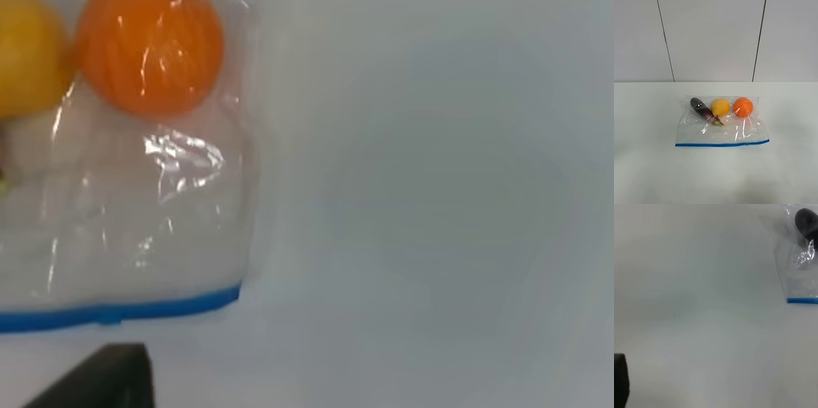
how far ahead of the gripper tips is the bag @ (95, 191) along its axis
13.1 in forward.
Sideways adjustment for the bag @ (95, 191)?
Just about 6.0 in left.
